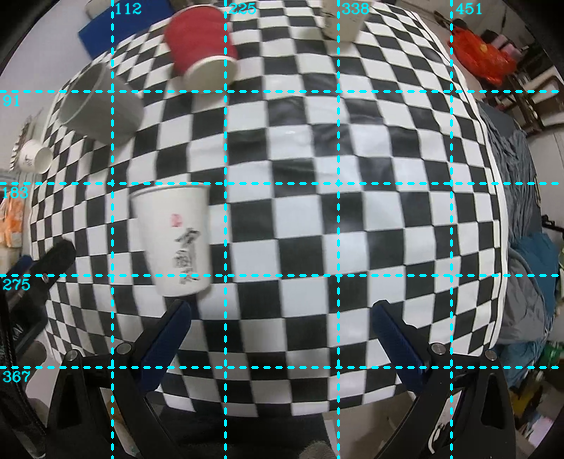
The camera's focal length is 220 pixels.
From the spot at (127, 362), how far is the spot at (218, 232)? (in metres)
0.162 m
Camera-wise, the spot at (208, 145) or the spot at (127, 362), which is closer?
the spot at (127, 362)
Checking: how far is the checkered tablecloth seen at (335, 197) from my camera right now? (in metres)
0.206 m
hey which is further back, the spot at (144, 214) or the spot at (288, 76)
the spot at (288, 76)
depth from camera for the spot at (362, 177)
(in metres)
0.205 m
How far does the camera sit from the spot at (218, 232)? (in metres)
0.210 m
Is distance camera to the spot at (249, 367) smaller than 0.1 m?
no
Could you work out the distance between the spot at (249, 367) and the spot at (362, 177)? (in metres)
0.236 m
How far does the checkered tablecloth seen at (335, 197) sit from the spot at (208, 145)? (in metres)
0.144 m
